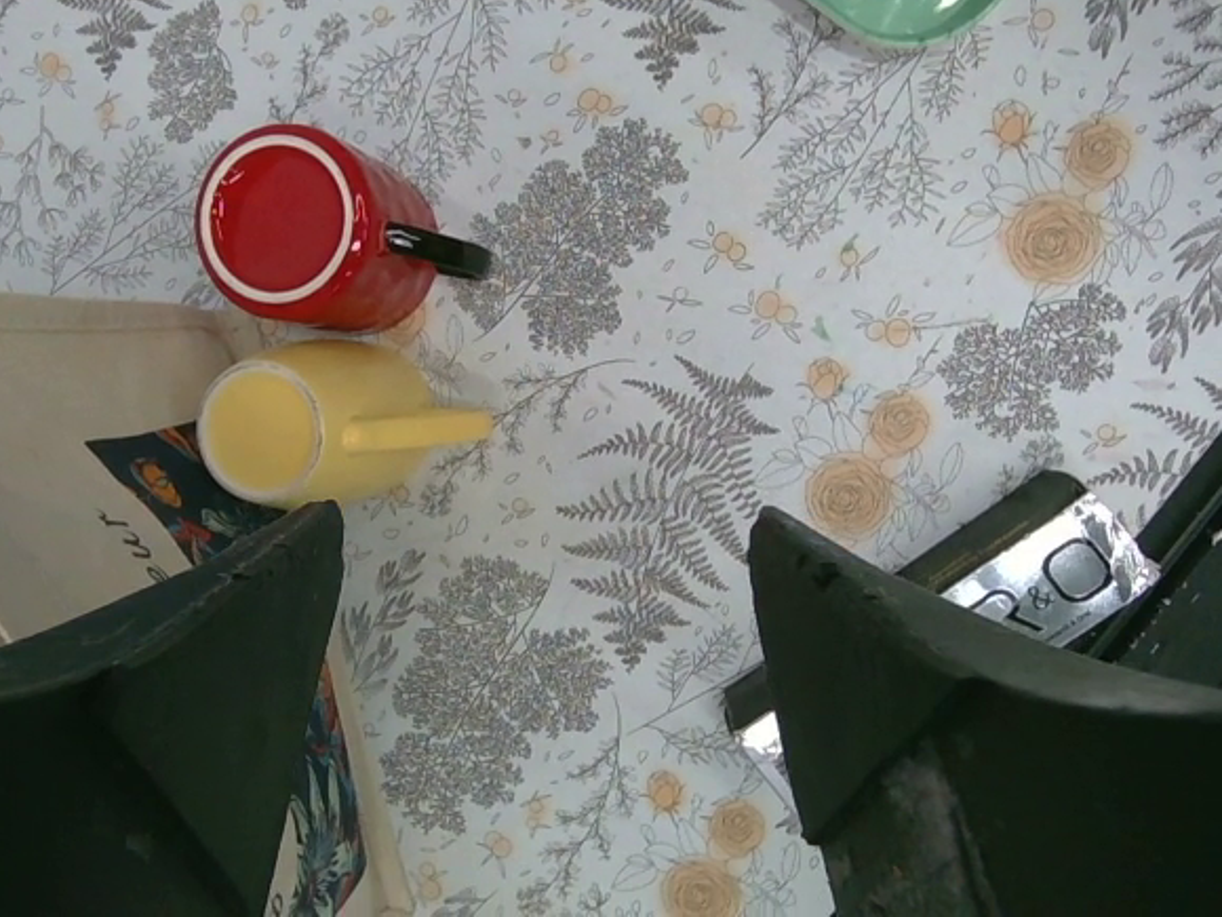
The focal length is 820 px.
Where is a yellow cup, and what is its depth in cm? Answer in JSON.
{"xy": [317, 420], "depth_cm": 32.3}
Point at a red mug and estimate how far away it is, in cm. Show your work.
Position in the image: (317, 237)
Edge pixels: (207, 177), (424, 298)
Size in the image = √((424 - 207)² + (298 - 177)²) = 248 px
Actual size ≈ 11.2 cm
Distance = focal length · actual size / size in the image = 820 · 11.2 / 248 = 37.0 cm
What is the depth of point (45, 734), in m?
0.064
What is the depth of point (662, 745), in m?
0.412
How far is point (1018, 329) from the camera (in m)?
0.374
